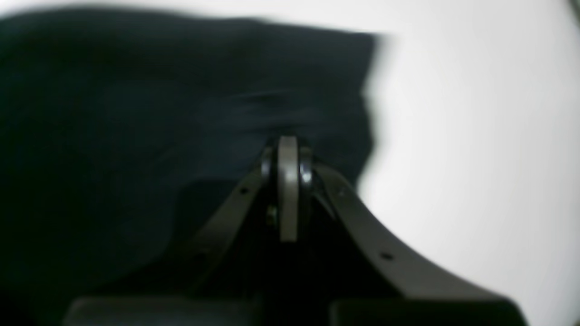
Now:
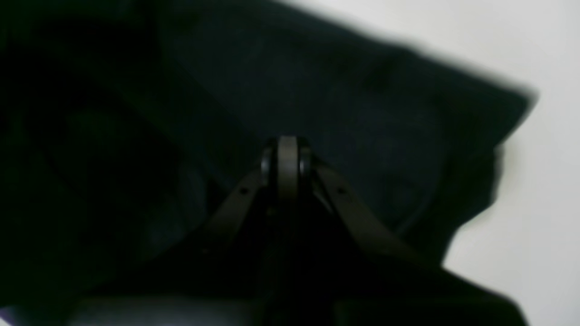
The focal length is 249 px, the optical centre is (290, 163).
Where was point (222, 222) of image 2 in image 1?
on the gripper
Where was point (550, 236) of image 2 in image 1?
[436, 186]
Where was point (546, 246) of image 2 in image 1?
[435, 196]
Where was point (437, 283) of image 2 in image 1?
on the gripper
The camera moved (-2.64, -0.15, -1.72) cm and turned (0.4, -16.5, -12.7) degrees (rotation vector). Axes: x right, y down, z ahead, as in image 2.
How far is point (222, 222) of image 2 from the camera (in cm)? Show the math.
Match in image 1: it moves with the camera, so can't triangulate
Depth ≈ 6.9 cm
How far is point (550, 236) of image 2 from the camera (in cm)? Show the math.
Match in image 1: (436, 186)
Lens distortion: small
Without the rotation = (436, 186) rotated by (-0.4, 16.5, 12.7) degrees = (543, 243)
Shift in x = 543 - 550 = -7 px, too small to triangulate
Depth ≈ 17.9 cm
